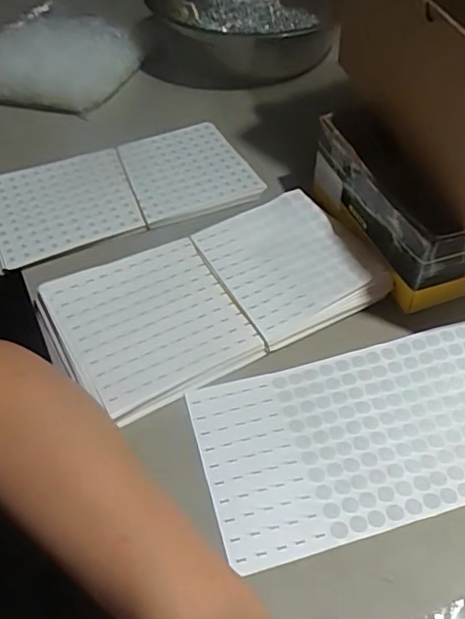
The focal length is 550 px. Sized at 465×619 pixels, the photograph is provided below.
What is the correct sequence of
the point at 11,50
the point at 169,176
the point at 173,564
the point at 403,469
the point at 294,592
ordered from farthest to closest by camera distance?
the point at 11,50
the point at 169,176
the point at 403,469
the point at 294,592
the point at 173,564

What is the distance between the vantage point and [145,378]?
375mm

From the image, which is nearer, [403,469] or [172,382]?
[403,469]

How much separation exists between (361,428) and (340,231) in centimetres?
17.7

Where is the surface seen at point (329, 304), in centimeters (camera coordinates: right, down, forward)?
(7.1, -0.3, 40.1)

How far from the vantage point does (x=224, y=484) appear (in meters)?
0.333

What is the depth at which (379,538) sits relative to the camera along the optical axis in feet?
0.993

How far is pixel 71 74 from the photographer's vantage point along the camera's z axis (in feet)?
2.495

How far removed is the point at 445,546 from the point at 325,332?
0.545ft

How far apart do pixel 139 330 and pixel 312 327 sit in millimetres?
126

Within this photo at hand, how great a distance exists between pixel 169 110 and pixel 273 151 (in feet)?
0.649

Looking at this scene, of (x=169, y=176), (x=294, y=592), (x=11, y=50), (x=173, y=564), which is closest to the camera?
(x=173, y=564)

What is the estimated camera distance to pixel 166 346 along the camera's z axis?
0.394 meters

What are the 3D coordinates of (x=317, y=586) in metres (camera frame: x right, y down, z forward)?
(0.046, 0.150, 0.288)

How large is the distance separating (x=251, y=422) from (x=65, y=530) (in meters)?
0.134

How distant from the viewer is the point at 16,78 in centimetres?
77.1

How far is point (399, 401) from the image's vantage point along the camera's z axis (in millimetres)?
368

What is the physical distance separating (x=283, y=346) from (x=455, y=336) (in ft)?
0.416

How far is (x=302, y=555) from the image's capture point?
0.300 metres

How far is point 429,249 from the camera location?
0.373 meters

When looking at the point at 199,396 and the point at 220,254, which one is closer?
the point at 199,396

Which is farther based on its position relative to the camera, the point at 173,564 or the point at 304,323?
the point at 304,323

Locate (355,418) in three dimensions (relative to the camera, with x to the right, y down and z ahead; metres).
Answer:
(0.081, 0.072, 0.359)
